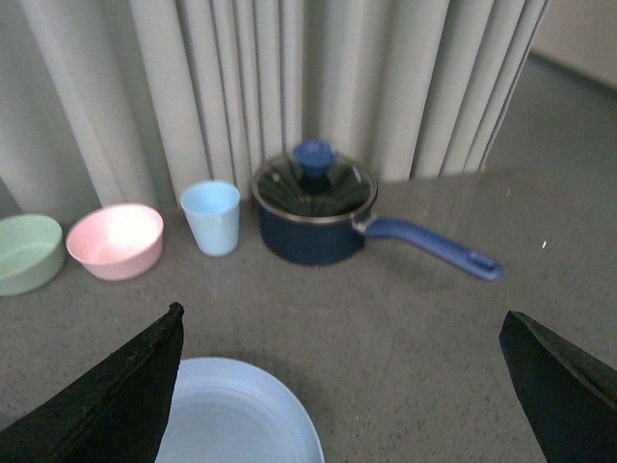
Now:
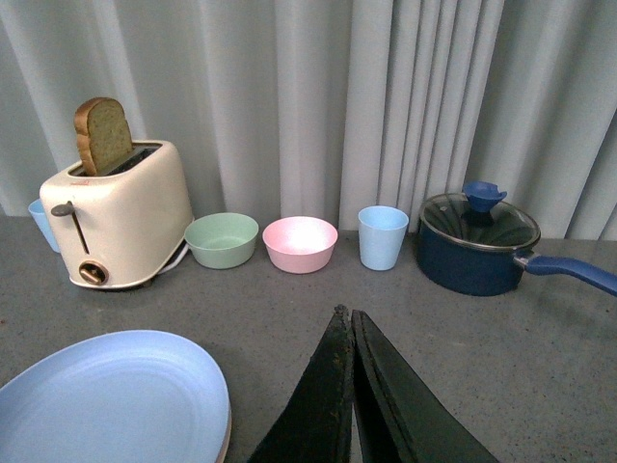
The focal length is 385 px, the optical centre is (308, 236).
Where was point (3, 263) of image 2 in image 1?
out of view
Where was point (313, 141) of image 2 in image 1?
[109, 111]
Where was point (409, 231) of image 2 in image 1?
[254, 195]
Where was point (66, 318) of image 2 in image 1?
out of view
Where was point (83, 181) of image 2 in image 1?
out of view
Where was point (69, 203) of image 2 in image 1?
out of view
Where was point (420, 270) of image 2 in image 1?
[266, 245]
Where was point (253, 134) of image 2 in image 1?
[22, 109]
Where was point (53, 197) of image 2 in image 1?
out of view
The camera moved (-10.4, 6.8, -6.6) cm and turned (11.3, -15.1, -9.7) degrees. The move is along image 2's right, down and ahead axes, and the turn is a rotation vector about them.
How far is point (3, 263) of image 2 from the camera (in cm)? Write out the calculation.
In image 1: out of view, so can't triangulate
Estimated depth: about 60.7 cm
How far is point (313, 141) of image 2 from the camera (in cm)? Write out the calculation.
In image 1: (109, 111)
Lens distortion: small
Without the rotation = (109, 111) rotated by (-11.3, 15.1, 9.7) degrees = (244, 178)
Shift in x = 244 - 313 = -69 px
Pixels from centre = 244 - 308 = -64 px
Depth = (focal length * move right - pixels from centre * move ahead) / shift = (385 * (-10.4) - (-64) * (-6.6)) / (-69) = (-4004 - 422.4) / (-69) = -4426.4 / (-69) = 64.2 cm
